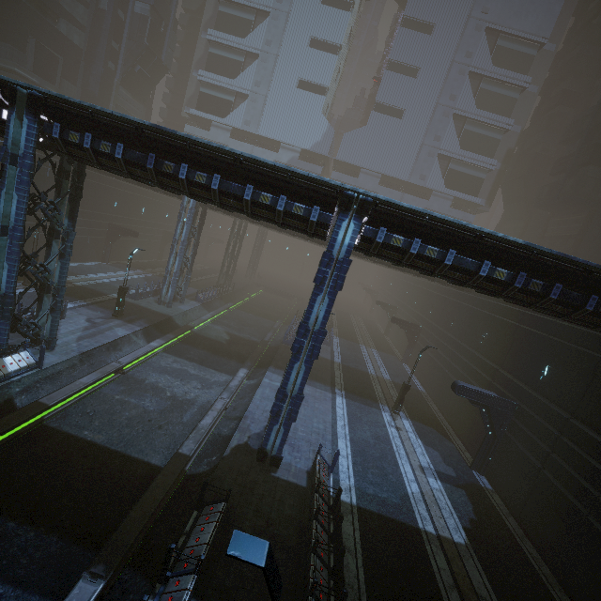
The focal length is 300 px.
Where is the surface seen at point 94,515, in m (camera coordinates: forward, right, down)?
(10.23, -7.02, 7.31)

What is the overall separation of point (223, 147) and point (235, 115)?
46.3 meters

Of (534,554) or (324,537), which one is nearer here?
(324,537)

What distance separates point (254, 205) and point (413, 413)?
20.0m

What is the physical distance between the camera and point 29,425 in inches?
494

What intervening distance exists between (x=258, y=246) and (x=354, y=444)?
149 ft

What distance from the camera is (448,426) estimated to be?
23.0 m

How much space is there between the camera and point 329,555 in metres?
10.1

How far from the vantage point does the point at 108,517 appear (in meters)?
10.3

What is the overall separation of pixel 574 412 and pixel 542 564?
6652 mm

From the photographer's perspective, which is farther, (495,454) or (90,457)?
(495,454)

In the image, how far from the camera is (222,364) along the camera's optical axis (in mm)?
23516

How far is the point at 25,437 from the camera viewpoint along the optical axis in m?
12.2

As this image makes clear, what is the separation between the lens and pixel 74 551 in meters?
9.09

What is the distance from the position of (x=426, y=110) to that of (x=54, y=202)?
5106 cm

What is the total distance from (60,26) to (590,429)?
64.2 meters

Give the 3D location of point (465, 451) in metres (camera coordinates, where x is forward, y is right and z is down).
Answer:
(20.19, 11.07, 10.13)

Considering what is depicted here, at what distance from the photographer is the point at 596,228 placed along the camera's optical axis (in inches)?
1348

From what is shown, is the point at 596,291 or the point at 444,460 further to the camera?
the point at 444,460

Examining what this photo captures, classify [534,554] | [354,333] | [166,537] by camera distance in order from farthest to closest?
[354,333], [534,554], [166,537]

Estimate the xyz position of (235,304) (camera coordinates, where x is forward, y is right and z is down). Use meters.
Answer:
(40.59, -8.82, 0.57)

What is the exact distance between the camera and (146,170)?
39.6 ft

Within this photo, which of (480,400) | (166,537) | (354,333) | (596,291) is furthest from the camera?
(354,333)
